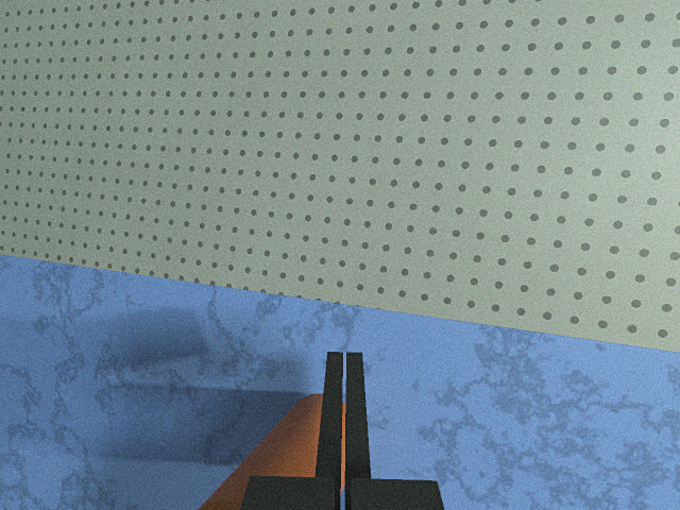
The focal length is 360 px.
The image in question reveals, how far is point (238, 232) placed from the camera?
0.183m

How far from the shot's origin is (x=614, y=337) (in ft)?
0.457

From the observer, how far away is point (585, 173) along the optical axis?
0.141 metres

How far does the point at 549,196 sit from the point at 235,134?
0.149 meters

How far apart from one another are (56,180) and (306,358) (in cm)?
18.7

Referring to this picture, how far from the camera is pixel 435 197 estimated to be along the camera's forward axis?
15.7cm

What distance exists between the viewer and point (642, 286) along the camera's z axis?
0.137m

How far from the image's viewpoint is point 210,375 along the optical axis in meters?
0.188

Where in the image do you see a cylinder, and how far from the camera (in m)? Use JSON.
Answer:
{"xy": [279, 454], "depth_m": 0.121}

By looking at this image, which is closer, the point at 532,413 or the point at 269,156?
the point at 532,413

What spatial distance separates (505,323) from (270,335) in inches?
4.28

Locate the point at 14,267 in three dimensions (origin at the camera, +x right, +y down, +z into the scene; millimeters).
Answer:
(-206, 8, 225)

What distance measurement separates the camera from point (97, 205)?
208mm

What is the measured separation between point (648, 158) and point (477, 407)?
119 millimetres

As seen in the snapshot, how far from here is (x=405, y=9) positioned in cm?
15.9

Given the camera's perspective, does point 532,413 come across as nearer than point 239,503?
No

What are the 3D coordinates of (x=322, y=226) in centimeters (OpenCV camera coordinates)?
(-0.8, -1.4, 17.1)
